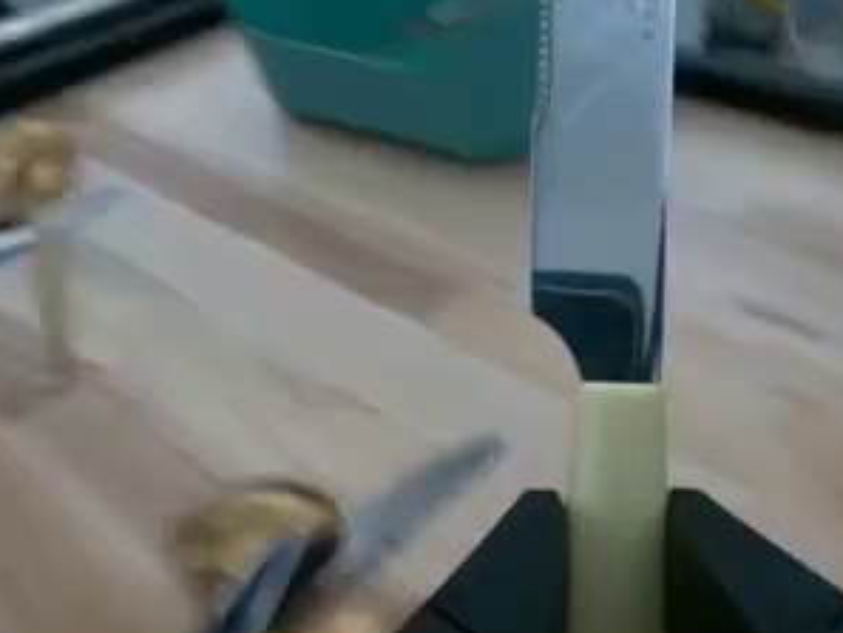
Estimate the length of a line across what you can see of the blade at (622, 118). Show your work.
Actual span ≈ 1.5 cm
Edge pixels: (537, 114), (670, 121)
Span in pixels = sqrt((670 - 537)^2 + (121 - 114)^2) = 133 px
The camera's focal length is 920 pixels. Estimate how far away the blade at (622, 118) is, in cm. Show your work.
Depth = focal length * actual span / span in pixels = 920 * 1.5 / 133 = 10.4 cm
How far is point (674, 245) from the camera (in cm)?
39.2
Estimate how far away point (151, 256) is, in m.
0.42
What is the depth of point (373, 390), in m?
0.34
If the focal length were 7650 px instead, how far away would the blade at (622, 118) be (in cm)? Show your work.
Depth = focal length * actual span / span in pixels = 7650 * 1.5 / 133 = 86.3 cm
